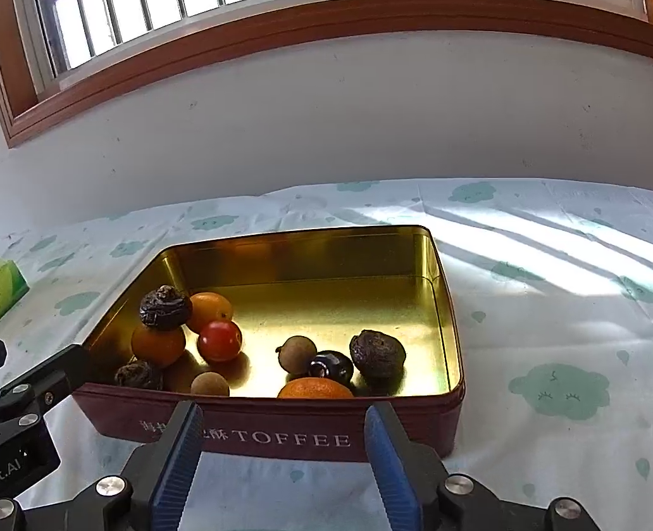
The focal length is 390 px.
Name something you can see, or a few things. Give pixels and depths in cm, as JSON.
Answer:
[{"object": "tin", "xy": [285, 438], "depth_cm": 17.9}]

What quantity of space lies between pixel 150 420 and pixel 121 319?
107 mm

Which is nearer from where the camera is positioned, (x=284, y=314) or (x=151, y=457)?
(x=151, y=457)

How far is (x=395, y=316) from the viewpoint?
11.30 inches

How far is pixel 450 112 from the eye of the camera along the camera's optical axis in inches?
22.88

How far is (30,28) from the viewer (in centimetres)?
66.5

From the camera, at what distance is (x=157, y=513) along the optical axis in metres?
0.062

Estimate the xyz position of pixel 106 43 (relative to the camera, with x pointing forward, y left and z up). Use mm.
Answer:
(792, 551, 613)

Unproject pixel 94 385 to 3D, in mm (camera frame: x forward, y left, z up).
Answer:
(184, 130, -65)

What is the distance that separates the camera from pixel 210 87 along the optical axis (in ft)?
2.044

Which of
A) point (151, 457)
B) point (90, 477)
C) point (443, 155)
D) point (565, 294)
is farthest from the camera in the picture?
point (443, 155)

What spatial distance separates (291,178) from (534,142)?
435 mm

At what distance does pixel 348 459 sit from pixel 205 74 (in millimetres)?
654

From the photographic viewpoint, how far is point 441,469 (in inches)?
3.29

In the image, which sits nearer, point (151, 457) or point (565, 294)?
point (151, 457)

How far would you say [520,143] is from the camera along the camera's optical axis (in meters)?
0.579

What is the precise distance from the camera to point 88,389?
0.611 ft

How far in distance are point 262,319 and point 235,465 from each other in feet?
0.434
